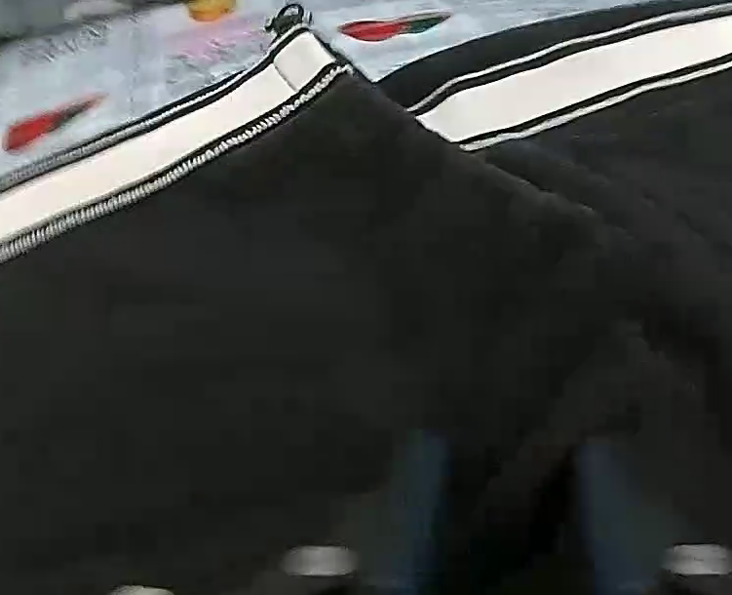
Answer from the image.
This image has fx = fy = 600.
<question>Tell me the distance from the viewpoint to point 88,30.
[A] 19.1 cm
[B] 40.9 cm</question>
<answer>B</answer>
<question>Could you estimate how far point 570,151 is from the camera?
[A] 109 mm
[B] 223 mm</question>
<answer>B</answer>
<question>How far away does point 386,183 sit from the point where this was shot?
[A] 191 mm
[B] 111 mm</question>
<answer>A</answer>
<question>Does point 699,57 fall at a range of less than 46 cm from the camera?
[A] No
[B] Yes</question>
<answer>B</answer>
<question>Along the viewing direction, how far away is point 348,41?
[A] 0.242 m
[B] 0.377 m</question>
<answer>B</answer>
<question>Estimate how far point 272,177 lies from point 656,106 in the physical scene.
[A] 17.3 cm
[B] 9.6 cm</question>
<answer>A</answer>
